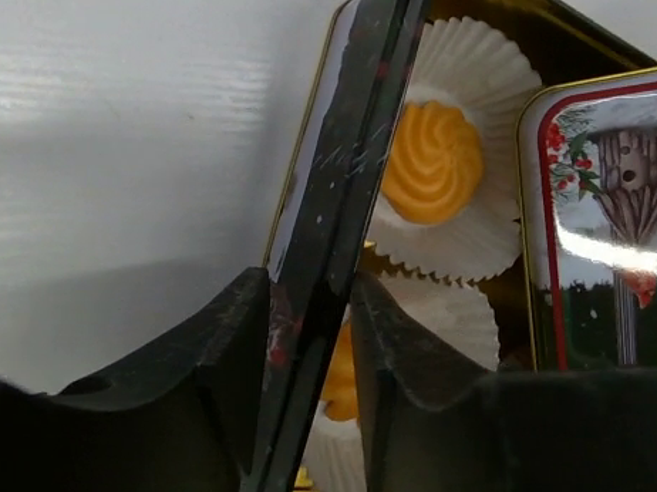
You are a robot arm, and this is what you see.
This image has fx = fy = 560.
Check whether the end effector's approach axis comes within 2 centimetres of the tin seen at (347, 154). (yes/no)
No
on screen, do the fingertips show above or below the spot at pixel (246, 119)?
Below
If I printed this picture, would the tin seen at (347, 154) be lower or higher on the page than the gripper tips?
Higher
